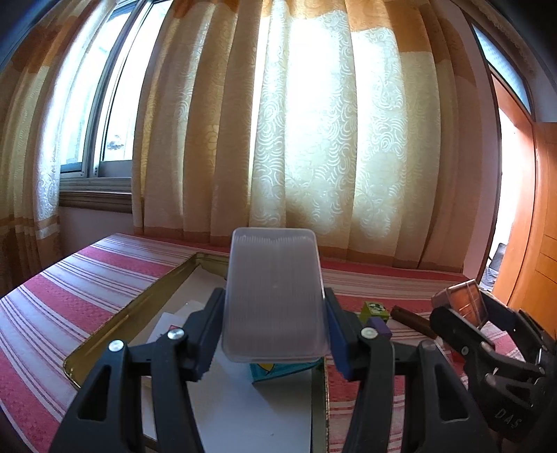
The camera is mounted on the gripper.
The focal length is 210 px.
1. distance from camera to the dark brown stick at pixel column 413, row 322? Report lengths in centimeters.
Approx. 26.9 cm.
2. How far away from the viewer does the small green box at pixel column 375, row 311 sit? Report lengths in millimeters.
Approx. 267 mm.
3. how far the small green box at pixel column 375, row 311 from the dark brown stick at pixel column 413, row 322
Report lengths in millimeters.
Approx. 85 mm.
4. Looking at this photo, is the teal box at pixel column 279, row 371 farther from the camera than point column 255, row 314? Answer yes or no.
Yes.
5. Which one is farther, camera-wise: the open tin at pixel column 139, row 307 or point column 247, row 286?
The open tin at pixel column 139, row 307.
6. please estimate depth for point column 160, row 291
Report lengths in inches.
Approx. 9.3 in.
